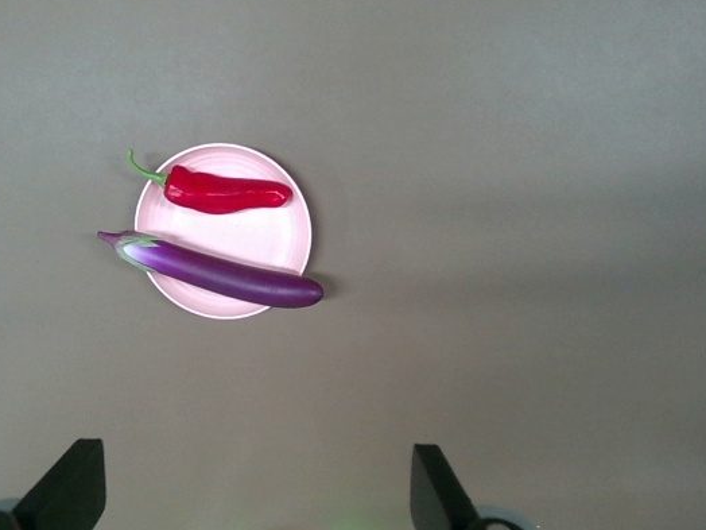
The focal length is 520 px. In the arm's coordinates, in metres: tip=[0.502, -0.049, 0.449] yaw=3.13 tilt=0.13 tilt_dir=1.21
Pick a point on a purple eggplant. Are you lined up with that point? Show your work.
Purple eggplant: at (237, 281)
Spot straight below the gripper: (298, 250)
Offset right in the picture ≈ -0.065 m
Offset up in the picture ≈ -0.025 m
Picture right, in the arm's axes = (cos(yaw), sin(yaw)) = (cos(3.13), sin(3.13)) = (-1.000, 0.012)
Picture up, in the arm's axes = (-sin(yaw), cos(yaw)) = (-0.012, -1.000)
Move = offset right * picture right + offset up * picture up = -0.065 * (-1.000, 0.012) + (-0.025) * (-0.012, -1.000) = (0.065, 0.024) m
Target = tip + move = (0.502, -0.049) + (0.065, 0.024) = (0.567, -0.025) m
Length of the move = sqrt(0.065^2 + 0.024^2) = 0.069 m
Lined up (within 0.02 m)? 0.069 >= 0.02, so no
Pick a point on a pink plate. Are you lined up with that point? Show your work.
Pink plate: at (270, 238)
Spot straight below the gripper: (298, 250)
Offset right in the picture ≈ -0.033 m
Offset up in the picture ≈ 0.014 m
Picture right, in the arm's axes = (cos(yaw), sin(yaw)) = (cos(3.13), sin(3.13)) = (-1.000, 0.012)
Picture up, in the arm's axes = (-sin(yaw), cos(yaw)) = (-0.012, -1.000)
Move = offset right * picture right + offset up * picture up = -0.033 * (-1.000, 0.012) + 0.014 * (-0.012, -1.000) = (0.033, -0.014) m
Target = tip + move = (0.502, -0.049) + (0.033, -0.014) = (0.535, -0.063) m
Length of the move = sqrt(0.033^2 + (-0.014)^2) = 0.036 m
Lined up (within 0.02 m)? 0.036 >= 0.02, so no
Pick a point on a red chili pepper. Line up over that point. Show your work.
Red chili pepper: at (201, 190)
Spot straight below the gripper: (298, 250)
Offset right in the picture ≈ -0.101 m
Offset up in the picture ≈ 0.071 m
Picture right, in the arm's axes = (cos(yaw), sin(yaw)) = (cos(3.13), sin(3.13)) = (-1.000, 0.012)
Picture up, in the arm's axes = (-sin(yaw), cos(yaw)) = (-0.012, -1.000)
Move = offset right * picture right + offset up * picture up = -0.101 * (-1.000, 0.012) + 0.071 * (-0.012, -1.000) = (0.100, -0.072) m
Target = tip + move = (0.502, -0.049) + (0.100, -0.072) = (0.602, -0.121) m
Length of the move = sqrt(0.100^2 + (-0.072)^2) = 0.123 m
Lined up to begin with (within 0.02 m)? 0.123 >= 0.02, so no
